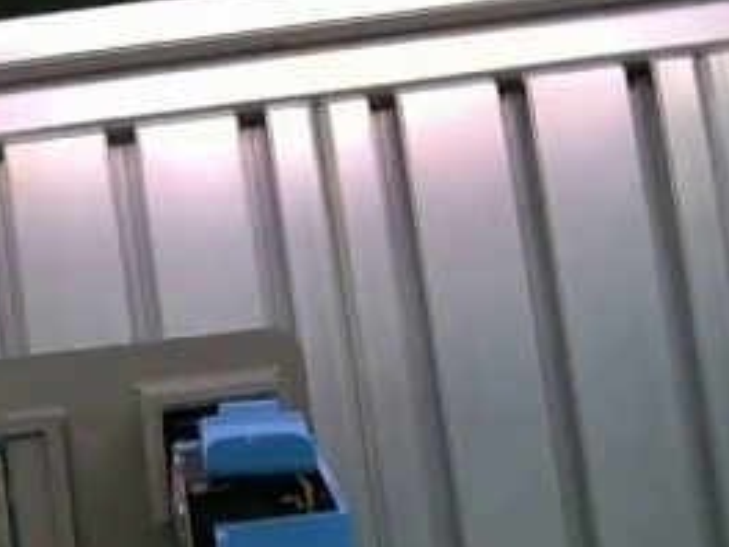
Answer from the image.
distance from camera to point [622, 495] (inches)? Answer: Looks like 13.1 in.
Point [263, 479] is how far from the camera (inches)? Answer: Its depth is about 6.6 in.
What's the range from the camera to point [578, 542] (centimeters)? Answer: That's 33.3 cm.
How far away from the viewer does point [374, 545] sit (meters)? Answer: Close to 0.321 m.
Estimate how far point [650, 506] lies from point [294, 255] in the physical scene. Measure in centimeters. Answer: Estimated: 12.9 cm.
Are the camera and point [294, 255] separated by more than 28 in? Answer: no
